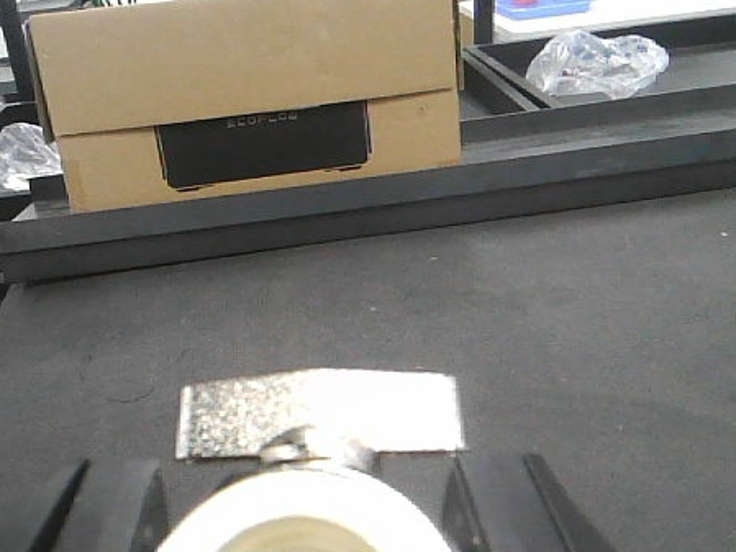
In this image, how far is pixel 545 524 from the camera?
0.094 m

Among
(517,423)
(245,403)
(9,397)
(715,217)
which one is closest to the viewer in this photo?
(245,403)

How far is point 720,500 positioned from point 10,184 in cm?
113.5

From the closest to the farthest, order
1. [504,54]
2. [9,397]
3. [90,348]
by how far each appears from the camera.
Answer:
1. [9,397]
2. [90,348]
3. [504,54]

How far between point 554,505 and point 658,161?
3.108 ft

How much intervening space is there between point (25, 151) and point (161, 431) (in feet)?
2.818

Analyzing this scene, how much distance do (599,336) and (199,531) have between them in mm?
693

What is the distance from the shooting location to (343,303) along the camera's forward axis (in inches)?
32.47

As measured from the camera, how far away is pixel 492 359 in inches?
28.52

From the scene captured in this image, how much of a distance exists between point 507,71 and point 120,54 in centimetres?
102.9

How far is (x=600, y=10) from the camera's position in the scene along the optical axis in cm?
215.8

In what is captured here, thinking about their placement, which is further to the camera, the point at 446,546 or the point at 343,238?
the point at 343,238

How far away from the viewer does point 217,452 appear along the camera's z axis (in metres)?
0.162

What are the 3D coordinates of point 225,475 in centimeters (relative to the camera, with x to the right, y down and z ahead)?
(-10.4, 14.7, 58.5)

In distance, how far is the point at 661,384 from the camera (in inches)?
26.94

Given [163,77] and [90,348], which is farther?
[163,77]

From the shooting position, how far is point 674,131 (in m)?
1.173

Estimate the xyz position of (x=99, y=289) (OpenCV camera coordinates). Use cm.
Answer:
(-30.3, 1.5, 88.8)

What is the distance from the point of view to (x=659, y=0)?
7.234ft

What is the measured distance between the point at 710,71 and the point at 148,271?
1378mm

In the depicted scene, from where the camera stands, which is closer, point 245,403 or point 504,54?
point 245,403

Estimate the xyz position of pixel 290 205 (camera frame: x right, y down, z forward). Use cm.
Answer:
(-8.8, -8.1, 91.4)

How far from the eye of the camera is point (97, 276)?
915mm
